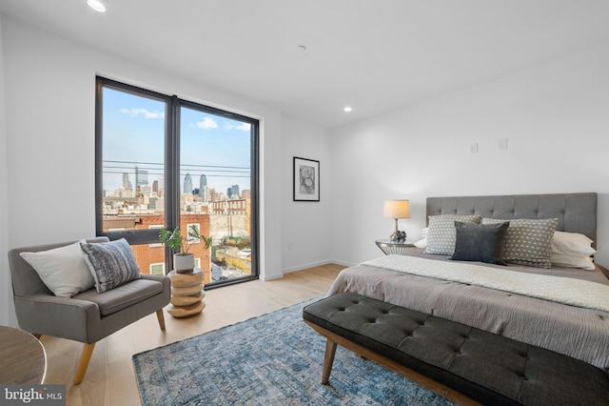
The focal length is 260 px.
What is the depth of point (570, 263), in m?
2.236
